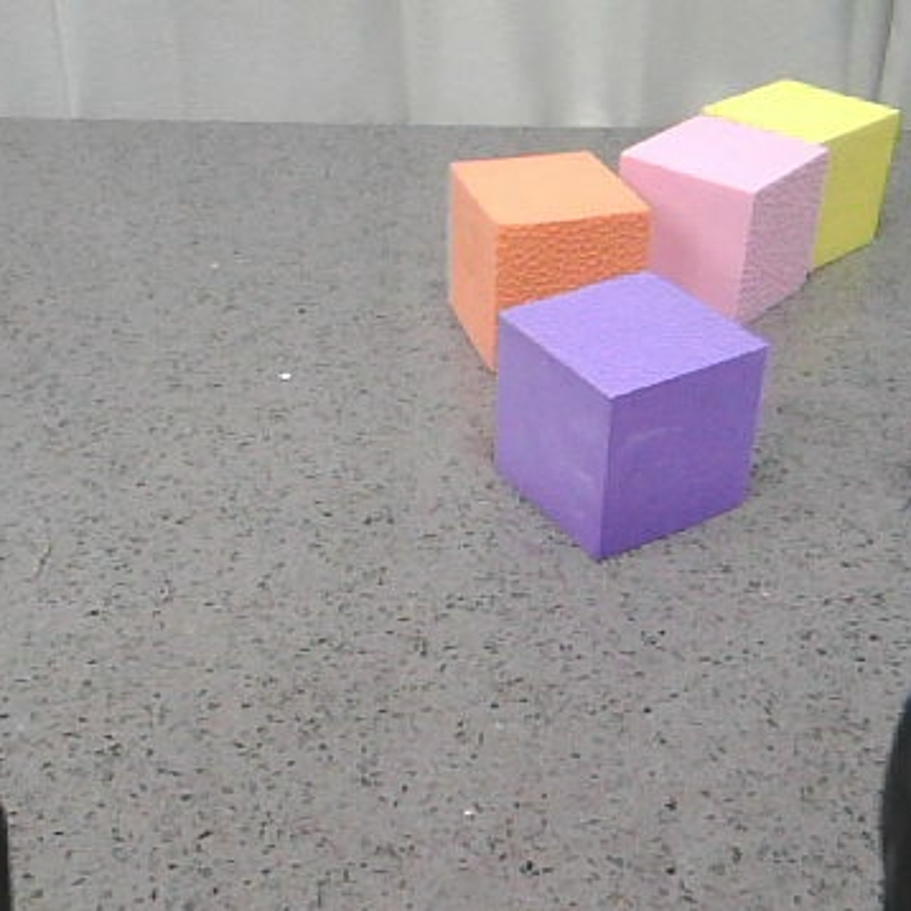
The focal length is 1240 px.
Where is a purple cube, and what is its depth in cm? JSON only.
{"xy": [627, 400], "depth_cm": 35.2}
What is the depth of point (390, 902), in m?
0.284
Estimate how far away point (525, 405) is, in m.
0.391
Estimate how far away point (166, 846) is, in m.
0.296
